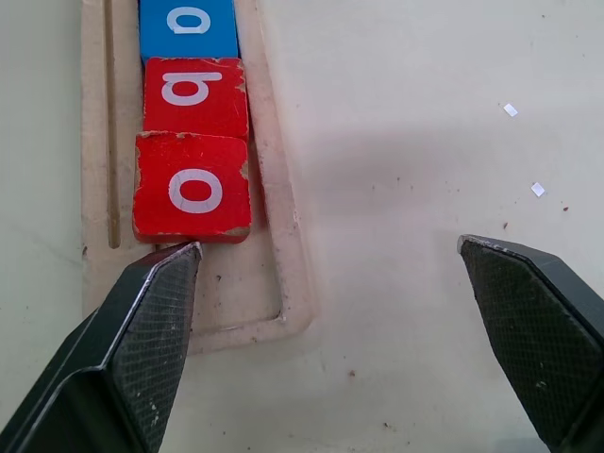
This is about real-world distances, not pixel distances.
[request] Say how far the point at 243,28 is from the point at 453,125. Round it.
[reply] Around 3 inches
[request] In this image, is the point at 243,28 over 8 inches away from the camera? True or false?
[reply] False
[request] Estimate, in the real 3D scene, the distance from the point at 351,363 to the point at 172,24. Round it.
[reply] Around 5 inches
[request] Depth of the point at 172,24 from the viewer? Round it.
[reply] Around 5 inches
